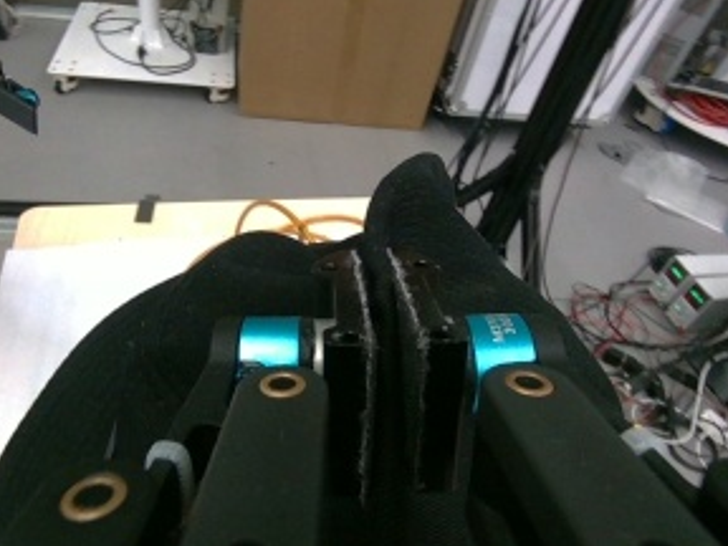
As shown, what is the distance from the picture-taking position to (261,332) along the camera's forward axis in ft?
0.275

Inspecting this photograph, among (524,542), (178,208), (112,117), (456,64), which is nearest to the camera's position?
(524,542)

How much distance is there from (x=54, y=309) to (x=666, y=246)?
208.6cm

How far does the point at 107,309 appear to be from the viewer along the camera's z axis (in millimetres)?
558

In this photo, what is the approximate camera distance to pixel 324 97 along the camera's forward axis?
2.107 meters

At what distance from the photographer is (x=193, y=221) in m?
0.699

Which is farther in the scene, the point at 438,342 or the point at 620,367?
the point at 620,367

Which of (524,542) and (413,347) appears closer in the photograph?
(524,542)

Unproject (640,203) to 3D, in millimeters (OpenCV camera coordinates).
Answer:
(1081, -274, 2264)

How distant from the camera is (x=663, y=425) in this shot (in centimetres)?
146.1

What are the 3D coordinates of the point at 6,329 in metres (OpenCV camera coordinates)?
(-0.356, 0.057, 0.514)

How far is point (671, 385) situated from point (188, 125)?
174.6 centimetres

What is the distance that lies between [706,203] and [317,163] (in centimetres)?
160.2

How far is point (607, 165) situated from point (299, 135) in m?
1.321

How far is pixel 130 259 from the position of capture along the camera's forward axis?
2.012 feet

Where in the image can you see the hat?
(157,365)

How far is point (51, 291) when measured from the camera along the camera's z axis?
1.829 feet

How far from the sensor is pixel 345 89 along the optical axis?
2102mm
